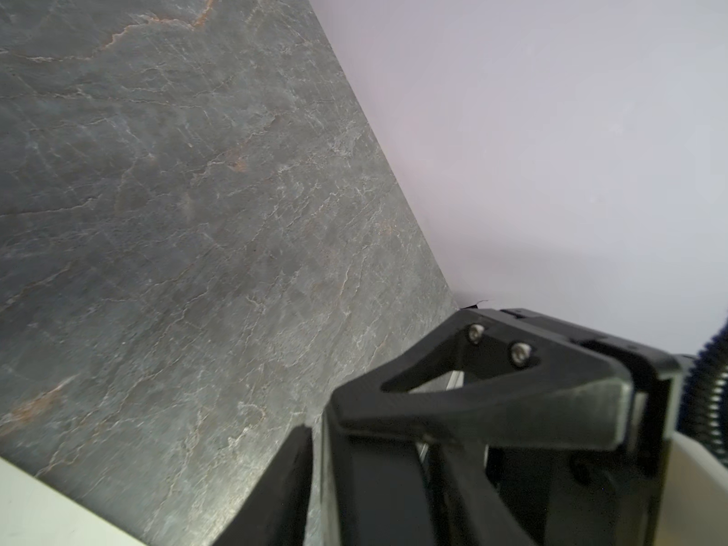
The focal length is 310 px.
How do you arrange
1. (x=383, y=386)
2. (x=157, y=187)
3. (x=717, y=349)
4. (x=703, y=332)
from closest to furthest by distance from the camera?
(x=383, y=386), (x=717, y=349), (x=157, y=187), (x=703, y=332)

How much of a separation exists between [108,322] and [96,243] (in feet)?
0.176

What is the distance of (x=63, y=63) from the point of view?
0.232 metres

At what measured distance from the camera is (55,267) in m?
0.198

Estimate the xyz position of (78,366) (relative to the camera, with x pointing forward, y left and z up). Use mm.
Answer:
(194, 180, -55)

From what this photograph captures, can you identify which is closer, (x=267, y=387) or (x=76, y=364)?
(x=76, y=364)

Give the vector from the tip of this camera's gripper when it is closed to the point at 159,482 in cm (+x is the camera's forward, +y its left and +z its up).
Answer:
(11.1, 13.8, -8.2)

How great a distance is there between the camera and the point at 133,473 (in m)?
0.199

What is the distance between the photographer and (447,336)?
0.105 m

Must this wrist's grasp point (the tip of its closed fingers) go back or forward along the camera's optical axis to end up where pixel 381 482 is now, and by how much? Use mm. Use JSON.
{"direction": "back", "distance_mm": 31}

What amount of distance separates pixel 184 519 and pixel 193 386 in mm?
81

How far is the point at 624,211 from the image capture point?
1.625ft

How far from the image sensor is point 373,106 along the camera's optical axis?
0.569m

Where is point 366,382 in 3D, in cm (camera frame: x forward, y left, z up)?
(8.9, -0.1, -2.9)

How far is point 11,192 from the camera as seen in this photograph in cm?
19.3

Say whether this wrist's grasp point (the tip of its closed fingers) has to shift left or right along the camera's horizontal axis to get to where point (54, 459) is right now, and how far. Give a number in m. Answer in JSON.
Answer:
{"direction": "left", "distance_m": 0.177}

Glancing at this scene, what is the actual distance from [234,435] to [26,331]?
0.481 ft

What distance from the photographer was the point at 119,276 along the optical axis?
0.729 feet

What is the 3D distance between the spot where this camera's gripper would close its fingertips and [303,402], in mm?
226

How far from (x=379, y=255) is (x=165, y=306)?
0.954ft

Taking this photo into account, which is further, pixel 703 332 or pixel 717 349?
pixel 703 332

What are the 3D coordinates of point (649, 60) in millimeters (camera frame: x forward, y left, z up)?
(411, -387, 270)

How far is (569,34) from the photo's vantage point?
0.433 metres

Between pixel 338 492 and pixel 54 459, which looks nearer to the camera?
pixel 338 492

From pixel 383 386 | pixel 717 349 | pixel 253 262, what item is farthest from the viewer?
pixel 253 262

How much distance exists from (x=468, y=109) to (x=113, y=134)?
0.492 metres

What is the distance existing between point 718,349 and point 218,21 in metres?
0.494
